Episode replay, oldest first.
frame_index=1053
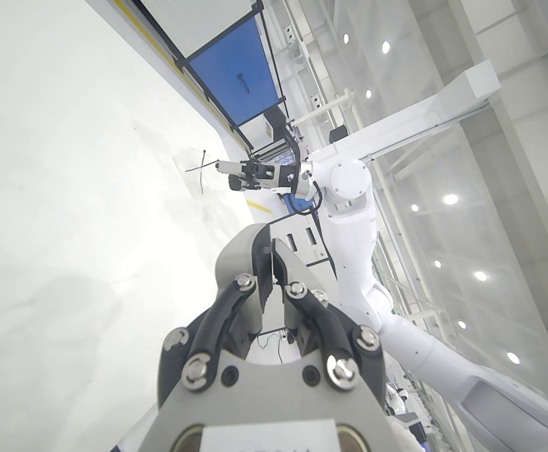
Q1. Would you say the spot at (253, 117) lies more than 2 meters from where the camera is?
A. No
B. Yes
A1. B

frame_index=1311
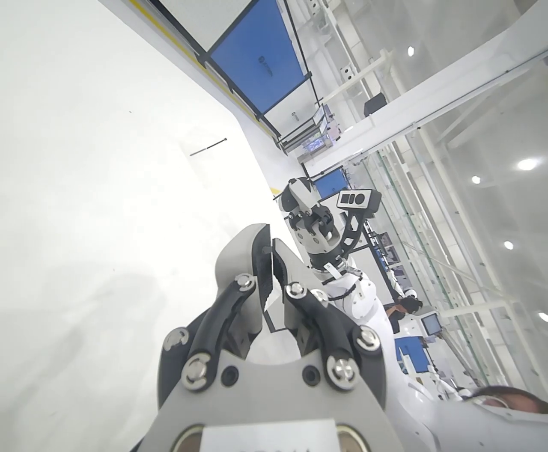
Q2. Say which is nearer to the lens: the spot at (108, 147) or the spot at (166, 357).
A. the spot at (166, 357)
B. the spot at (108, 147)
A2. A

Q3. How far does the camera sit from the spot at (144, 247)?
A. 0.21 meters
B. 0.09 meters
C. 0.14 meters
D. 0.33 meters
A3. A

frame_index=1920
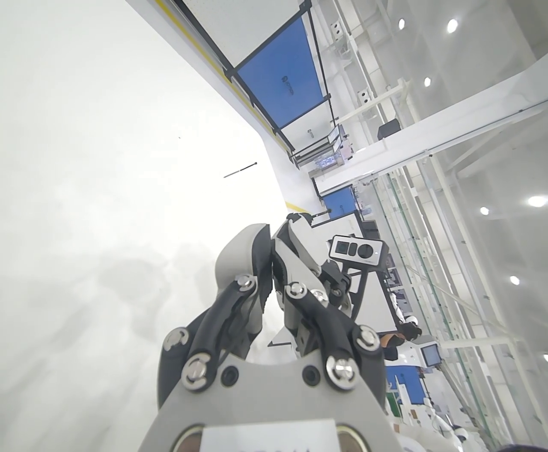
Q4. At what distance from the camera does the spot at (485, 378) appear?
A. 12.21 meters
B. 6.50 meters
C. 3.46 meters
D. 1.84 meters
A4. C

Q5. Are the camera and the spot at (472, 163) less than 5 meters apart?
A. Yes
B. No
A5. A

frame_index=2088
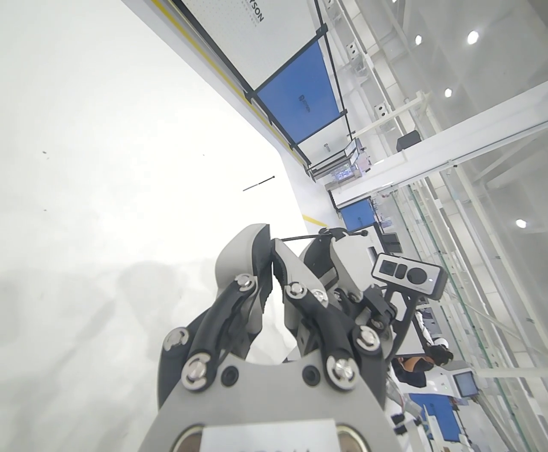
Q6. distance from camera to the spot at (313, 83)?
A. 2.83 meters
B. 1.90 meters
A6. B

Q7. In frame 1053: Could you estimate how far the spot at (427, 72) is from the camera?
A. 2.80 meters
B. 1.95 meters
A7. A

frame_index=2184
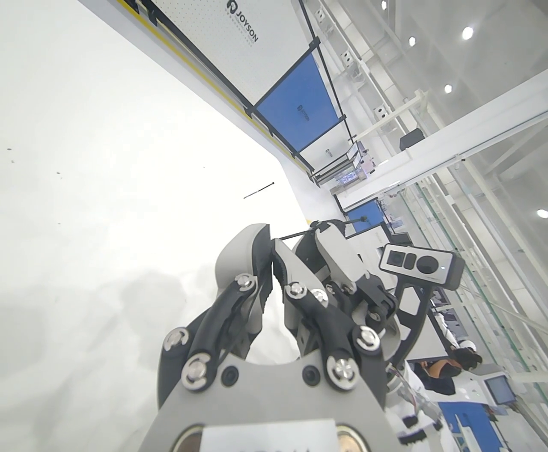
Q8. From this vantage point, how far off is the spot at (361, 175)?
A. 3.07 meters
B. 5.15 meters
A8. A

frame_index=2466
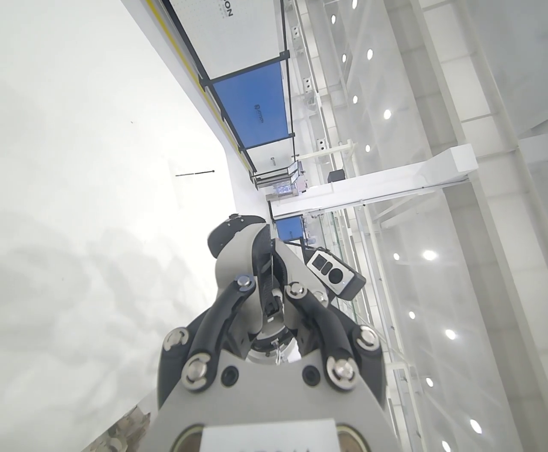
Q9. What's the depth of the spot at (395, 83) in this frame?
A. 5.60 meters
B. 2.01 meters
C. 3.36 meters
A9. C

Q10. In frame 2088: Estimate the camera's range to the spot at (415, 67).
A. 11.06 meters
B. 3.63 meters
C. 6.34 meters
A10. B

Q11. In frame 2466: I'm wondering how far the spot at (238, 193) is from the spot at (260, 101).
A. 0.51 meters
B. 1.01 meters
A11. B

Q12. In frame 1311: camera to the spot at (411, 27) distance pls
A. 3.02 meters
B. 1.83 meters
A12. A

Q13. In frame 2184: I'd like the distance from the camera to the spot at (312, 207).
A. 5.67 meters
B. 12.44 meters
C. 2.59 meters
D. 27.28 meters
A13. C

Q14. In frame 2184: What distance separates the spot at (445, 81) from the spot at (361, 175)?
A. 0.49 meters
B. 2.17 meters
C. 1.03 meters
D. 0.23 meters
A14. B

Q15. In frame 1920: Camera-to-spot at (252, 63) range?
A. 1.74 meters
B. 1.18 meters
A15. A

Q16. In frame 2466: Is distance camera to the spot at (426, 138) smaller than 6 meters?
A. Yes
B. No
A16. A

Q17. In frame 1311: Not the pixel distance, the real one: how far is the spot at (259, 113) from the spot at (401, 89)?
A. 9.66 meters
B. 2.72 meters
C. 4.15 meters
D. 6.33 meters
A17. B

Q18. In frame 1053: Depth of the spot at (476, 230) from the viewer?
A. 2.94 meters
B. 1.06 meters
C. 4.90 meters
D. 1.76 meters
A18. A

